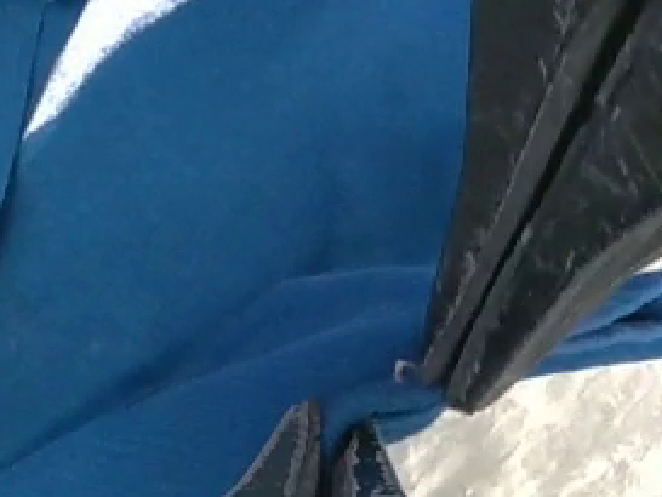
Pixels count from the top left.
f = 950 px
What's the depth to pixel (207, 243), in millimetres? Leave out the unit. 298
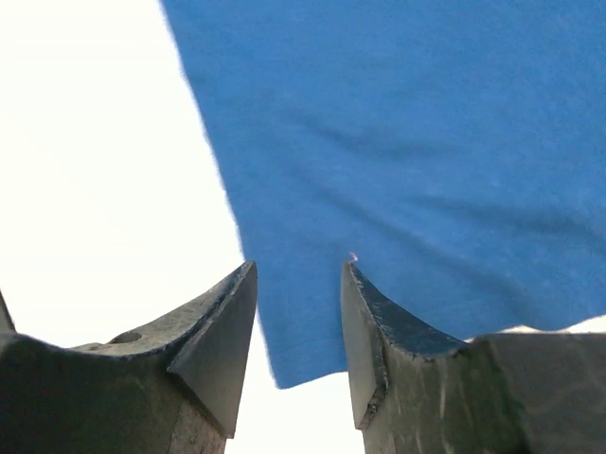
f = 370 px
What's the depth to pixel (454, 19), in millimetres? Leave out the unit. 202
